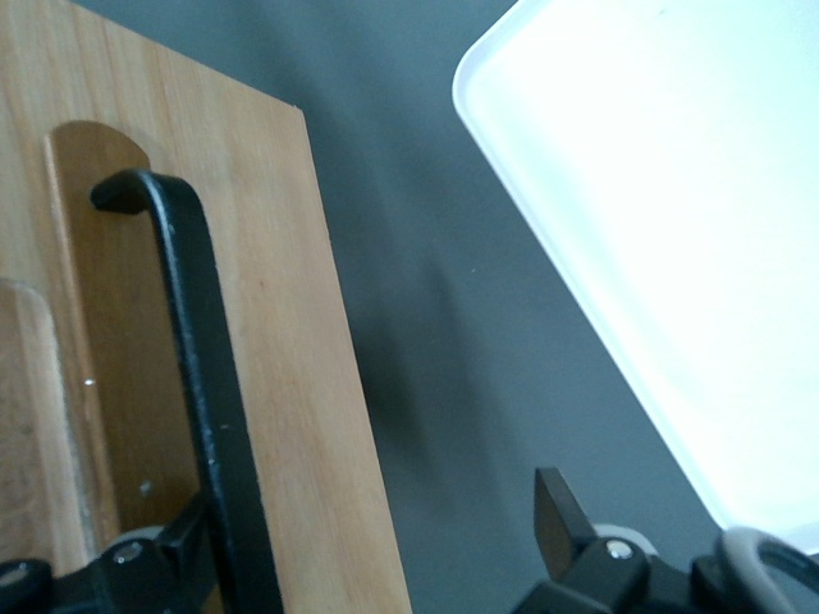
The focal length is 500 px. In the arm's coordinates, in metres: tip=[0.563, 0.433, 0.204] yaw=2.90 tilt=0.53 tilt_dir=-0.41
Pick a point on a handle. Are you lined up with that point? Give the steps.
Handle: pixel (206, 384)
Spot straight below the gripper: (561, 366)
Error right in the picture ≈ -0.017 m
Error up in the picture ≈ 0.037 m (as if seen from straight overhead; perspective puts the point's pixel below the landing spot)
Picture right, in the arm's axes = (cos(yaw), sin(yaw)) = (cos(2.90), sin(2.90)) = (-0.971, 0.239)
Picture up, in the arm's axes = (-sin(yaw), cos(yaw)) = (-0.239, -0.971)
Move = error right * picture right + error up * picture up = -0.017 * (-0.971, 0.239) + 0.037 * (-0.239, -0.971) = (0.008, -0.040) m
Target = tip + move = (0.563, 0.433) + (0.008, -0.040) = (0.571, 0.393) m
Distance to move = sqrt(0.008^2 + (-0.040)^2) = 0.041 m
Lined up (within 0.02 m)? 0.041 >= 0.02, so no
